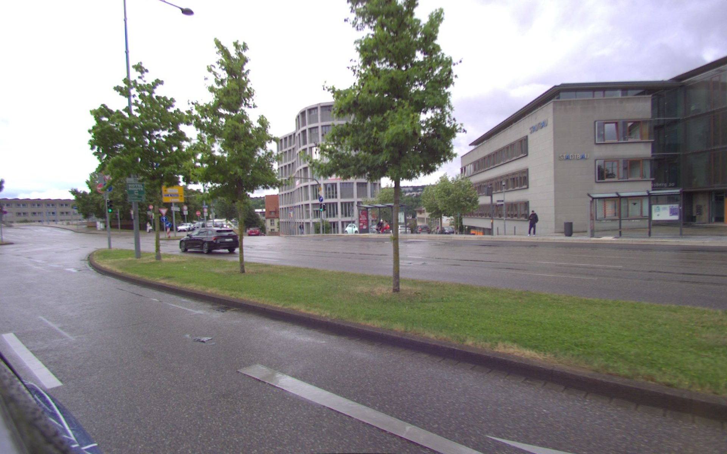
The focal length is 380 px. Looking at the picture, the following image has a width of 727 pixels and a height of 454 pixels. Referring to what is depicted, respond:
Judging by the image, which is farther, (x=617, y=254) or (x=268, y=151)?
(x=617, y=254)

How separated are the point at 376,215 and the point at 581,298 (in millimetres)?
34300

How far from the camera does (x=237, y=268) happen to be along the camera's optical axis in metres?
13.5

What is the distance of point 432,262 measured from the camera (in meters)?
15.4

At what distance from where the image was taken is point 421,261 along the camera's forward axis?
15.9 meters

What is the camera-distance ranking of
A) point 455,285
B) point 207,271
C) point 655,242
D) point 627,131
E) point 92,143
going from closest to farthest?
point 455,285, point 207,271, point 92,143, point 655,242, point 627,131

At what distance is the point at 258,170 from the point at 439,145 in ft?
20.2

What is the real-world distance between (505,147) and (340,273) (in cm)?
3760

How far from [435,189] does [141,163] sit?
25.8 meters

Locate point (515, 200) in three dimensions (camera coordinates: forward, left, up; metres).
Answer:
(41.43, -17.35, 2.73)

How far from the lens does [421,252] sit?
69.7ft

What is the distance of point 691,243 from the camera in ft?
63.5

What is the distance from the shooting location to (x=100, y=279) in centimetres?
1190

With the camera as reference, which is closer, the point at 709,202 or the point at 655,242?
the point at 655,242

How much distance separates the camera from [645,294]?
8.34 metres

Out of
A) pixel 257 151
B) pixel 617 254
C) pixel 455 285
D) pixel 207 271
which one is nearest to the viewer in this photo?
pixel 455 285

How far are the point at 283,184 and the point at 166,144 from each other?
24.5 ft

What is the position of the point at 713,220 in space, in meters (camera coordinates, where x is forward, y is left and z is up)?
(34.33, -32.34, 0.49)

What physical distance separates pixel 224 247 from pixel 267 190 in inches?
385

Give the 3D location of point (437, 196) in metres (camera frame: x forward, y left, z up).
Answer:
(35.98, -7.57, 2.69)

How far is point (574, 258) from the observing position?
16.2 metres

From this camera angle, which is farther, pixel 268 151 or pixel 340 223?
pixel 340 223

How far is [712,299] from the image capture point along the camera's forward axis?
7.65m
